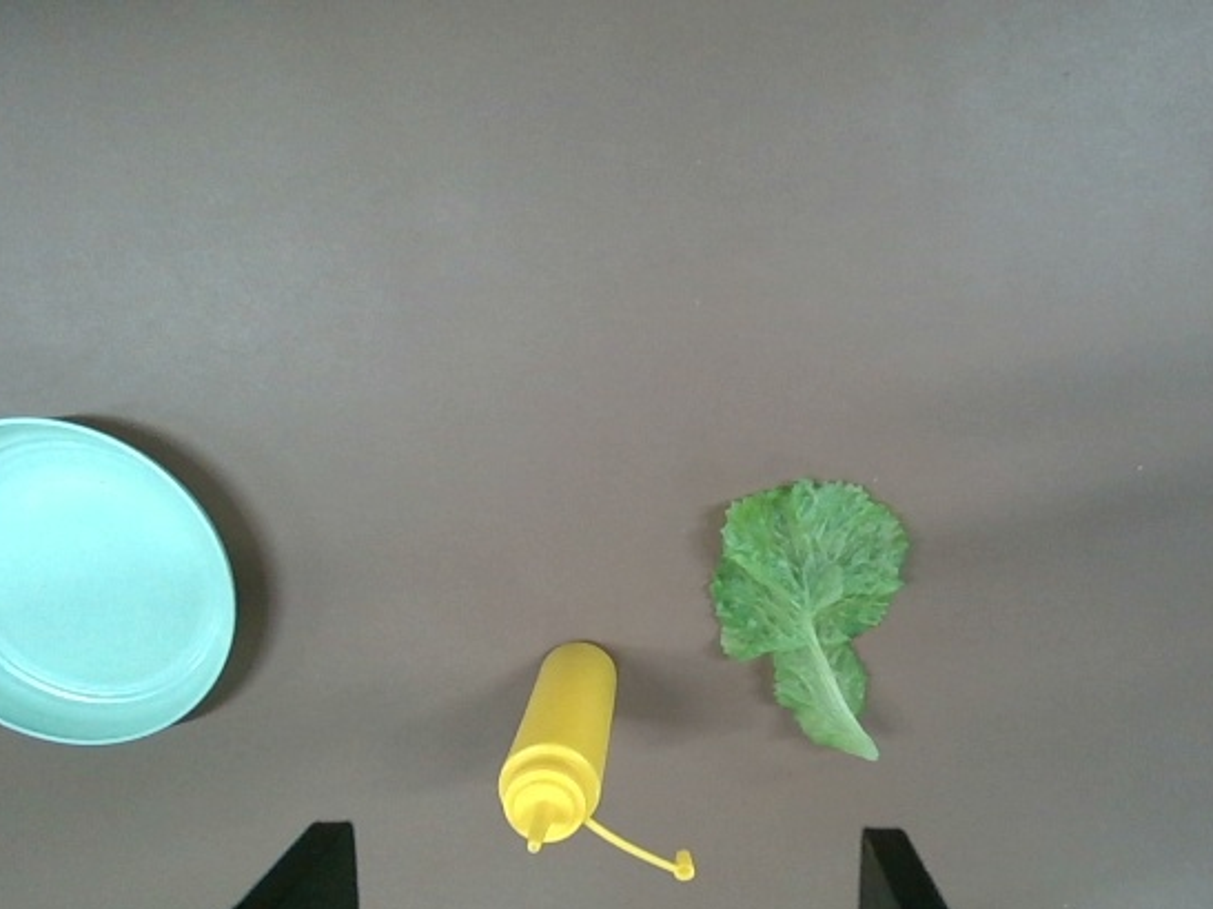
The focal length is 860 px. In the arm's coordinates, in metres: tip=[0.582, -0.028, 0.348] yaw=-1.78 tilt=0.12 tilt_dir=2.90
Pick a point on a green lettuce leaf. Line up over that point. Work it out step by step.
Green lettuce leaf: at (808, 577)
Where the gripper would land: (649, 499)
Offset right in the image ~ 0.091 m
Offset up in the image ~ -0.043 m
Image right, in the arm's axes = (cos(yaw), sin(yaw)) = (cos(-1.78), sin(-1.78)) = (-0.208, -0.978)
Image up, in the arm's axes = (-sin(yaw), cos(yaw)) = (0.978, -0.208)
Move = offset right * image right + offset up * image up = 0.091 * (-0.208, -0.978) + (-0.043) * (0.978, -0.208) = (-0.061, -0.080) m
Target = tip + move = (0.582, -0.028) + (-0.061, -0.080) = (0.521, -0.108) m
Length of the move = sqrt((-0.061)**2 + (-0.080)**2) = 0.101 m
Lined up to begin with (within 0.02 m)? 0.101 >= 0.02, so no
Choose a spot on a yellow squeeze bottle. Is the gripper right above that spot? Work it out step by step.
Yellow squeeze bottle: at (551, 777)
Where the gripper would land: (649, 499)
Offset right in the image ~ -0.044 m
Offset up in the image ~ -0.098 m
Image right, in the arm's axes = (cos(yaw), sin(yaw)) = (cos(-1.78), sin(-1.78)) = (-0.208, -0.978)
Image up, in the arm's axes = (-sin(yaw), cos(yaw)) = (0.978, -0.208)
Move = offset right * image right + offset up * image up = -0.044 * (-0.208, -0.978) + (-0.098) * (0.978, -0.208) = (-0.087, 0.063) m
Target = tip + move = (0.582, -0.028) + (-0.087, 0.063) = (0.495, 0.035) m
Length of the move = sqrt((-0.087)**2 + 0.063**2) = 0.107 m
Lined up (within 0.02 m)? 0.107 >= 0.02, so no
